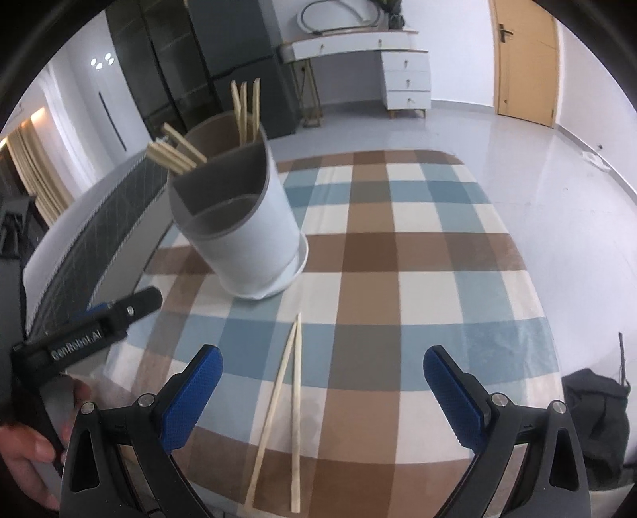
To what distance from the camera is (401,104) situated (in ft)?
4.605

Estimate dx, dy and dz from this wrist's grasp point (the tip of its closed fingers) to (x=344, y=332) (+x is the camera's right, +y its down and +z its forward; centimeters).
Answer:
(1.8, 1.7, 10.0)

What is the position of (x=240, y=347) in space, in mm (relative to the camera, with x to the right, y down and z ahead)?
(-88, 74, 237)

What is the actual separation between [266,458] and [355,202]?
1.110 feet

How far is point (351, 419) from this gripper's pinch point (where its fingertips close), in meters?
0.097

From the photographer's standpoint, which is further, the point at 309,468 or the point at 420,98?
the point at 420,98

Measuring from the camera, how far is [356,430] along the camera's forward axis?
0.562 ft

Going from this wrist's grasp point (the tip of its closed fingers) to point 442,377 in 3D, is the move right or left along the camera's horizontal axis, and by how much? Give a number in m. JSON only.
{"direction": "right", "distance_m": 0.048}

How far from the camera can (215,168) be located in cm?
20.5

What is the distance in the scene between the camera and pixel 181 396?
0.228 ft

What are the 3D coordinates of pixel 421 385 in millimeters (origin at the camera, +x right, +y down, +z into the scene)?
(82, 93, 183)

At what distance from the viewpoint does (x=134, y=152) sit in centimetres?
163.6

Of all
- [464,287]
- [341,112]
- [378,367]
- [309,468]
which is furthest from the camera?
[341,112]

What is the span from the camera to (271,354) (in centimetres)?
22.8

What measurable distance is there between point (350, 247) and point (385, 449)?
0.223m

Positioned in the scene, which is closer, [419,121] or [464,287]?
[464,287]

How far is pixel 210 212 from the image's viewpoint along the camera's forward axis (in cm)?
20.2

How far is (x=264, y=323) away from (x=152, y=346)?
16.9cm

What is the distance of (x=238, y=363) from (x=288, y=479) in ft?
0.408

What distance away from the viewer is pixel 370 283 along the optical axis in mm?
258

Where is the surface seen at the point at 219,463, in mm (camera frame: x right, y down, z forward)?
(-98, 173, 162)

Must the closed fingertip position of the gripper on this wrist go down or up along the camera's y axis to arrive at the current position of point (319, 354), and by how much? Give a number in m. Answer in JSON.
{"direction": "down", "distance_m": 0.035}

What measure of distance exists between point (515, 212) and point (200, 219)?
3.518ft

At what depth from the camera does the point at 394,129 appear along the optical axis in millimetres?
1392

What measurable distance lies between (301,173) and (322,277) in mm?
262

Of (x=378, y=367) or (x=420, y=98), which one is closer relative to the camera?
(x=378, y=367)

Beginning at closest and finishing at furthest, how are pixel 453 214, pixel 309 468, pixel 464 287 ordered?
pixel 309 468
pixel 464 287
pixel 453 214
